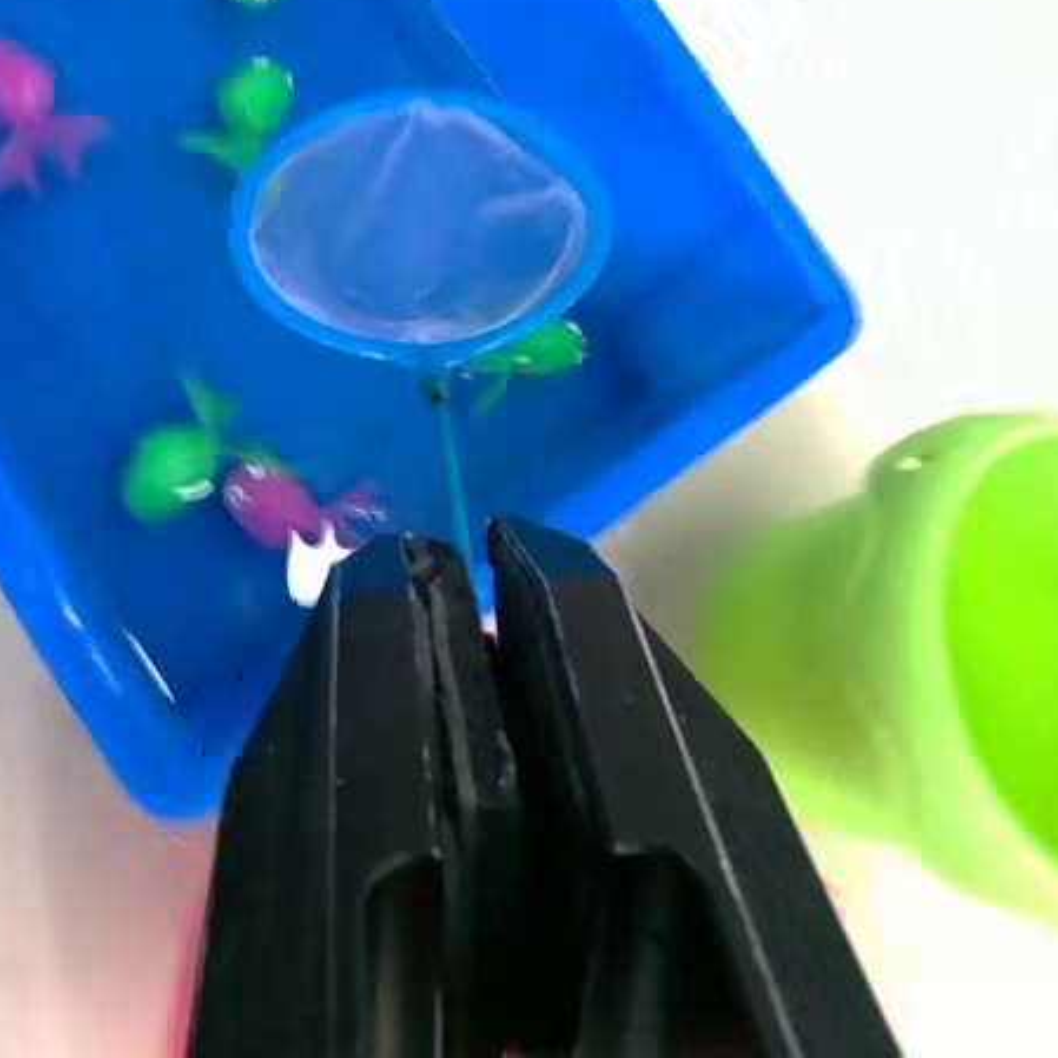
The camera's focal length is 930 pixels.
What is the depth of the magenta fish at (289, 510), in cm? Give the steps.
Physical size ≈ 3.6 cm
Edge pixels: (222, 496), (365, 527)
Apparent size = √((365 − 222)² + (527 − 496)²) = 146 px
Distance = focal length × physical size / apparent size = 930 × 3.6 / 146 = 22.9 cm
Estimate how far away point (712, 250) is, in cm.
24.3
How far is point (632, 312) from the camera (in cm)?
26.5
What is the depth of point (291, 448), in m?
0.22
